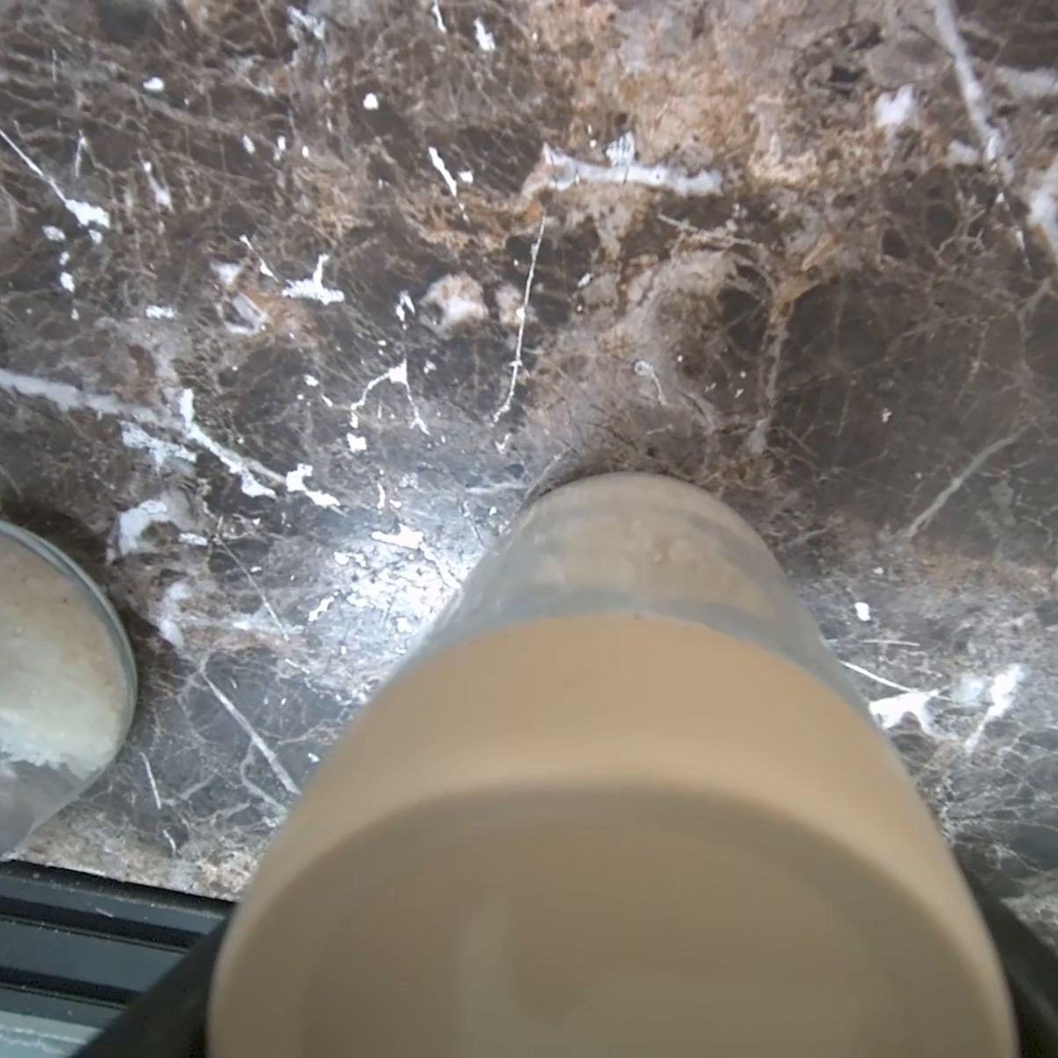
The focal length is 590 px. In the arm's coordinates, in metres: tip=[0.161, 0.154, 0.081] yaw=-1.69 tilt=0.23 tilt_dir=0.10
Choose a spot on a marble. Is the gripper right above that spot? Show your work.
Marble: at (228, 288)
Spot straight below the gripper: (634, 650)
Gap right in the picture ≈ -0.102 m
Gap up in the picture ≈ 0.089 m
Picture right, in the arm's axes = (cos(yaw), sin(yaw)) = (cos(-1.69), sin(-1.69)) = (-0.119, -0.993)
Picture up, in the arm's axes = (-sin(yaw), cos(yaw)) = (0.993, -0.119)
Move = gap right * picture right + gap up * picture up = -0.102 * (-0.119, -0.993) + 0.089 * (0.993, -0.119) = (0.101, 0.091) m
New position = tip + move = (0.161, 0.154) + (0.101, 0.091) = (0.262, 0.245) m
Length of the move = sqrt(0.101^2 + 0.091^2) = 0.136 m
Lined up (within 0.02 m)? 0.136 >= 0.02, so no
